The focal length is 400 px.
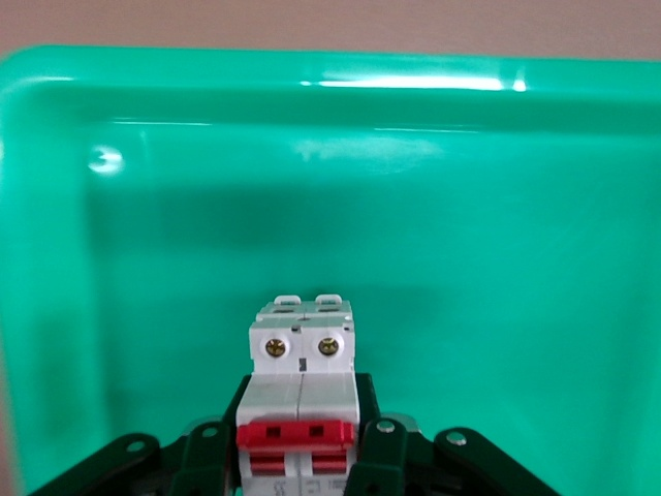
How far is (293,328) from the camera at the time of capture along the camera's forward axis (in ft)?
0.460

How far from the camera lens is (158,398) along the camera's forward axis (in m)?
0.201

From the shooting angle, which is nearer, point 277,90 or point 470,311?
point 277,90

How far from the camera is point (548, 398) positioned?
0.656 feet

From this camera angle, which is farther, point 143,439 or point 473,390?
point 473,390

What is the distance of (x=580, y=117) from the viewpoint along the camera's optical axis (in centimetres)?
16.2

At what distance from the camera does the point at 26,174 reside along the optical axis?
0.164 metres

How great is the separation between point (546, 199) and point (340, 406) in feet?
0.434

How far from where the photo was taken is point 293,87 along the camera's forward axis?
0.479 feet

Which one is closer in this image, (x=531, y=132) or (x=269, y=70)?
(x=269, y=70)

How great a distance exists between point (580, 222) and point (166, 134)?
0.626 feet

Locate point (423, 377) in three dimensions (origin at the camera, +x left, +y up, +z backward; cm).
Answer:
(-4.5, -6.4, -19.8)

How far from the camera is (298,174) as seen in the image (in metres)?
0.179

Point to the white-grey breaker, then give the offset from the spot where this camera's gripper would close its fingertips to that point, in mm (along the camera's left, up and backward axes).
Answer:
(302, 408), offset (-2, 12, 44)

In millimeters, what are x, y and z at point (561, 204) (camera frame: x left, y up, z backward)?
(-104, 21, -181)

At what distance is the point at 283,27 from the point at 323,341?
0.426ft

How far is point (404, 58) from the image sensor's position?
0.140m

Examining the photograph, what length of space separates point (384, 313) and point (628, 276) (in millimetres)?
116
